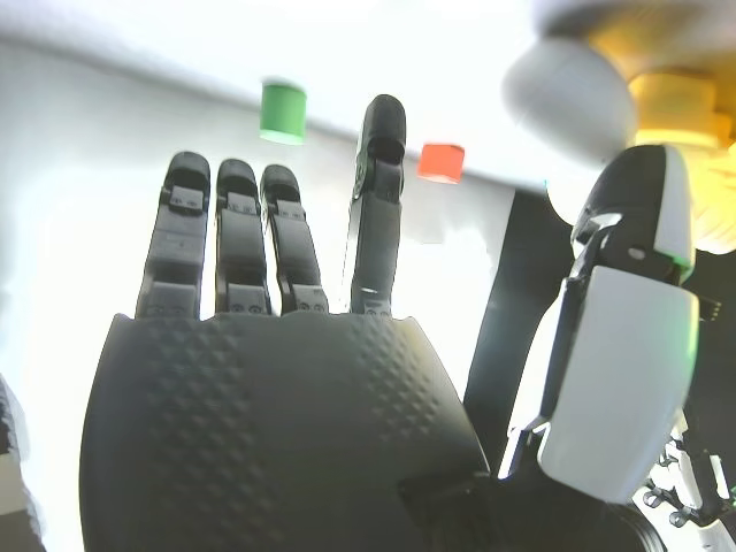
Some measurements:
Pixel (161, 124) is farther from the camera than pixel (680, 121) by 14.5 cm.
From the lens, pixel (112, 276) is about 28.6 cm away.
Out of pixel (468, 301) and pixel (245, 64), closest to the camera is pixel (245, 64).
Relative to the camera, pixel (512, 266) sits at a depth of 61.5 cm.
The scene depth at pixel (692, 76) is 12.5 cm.
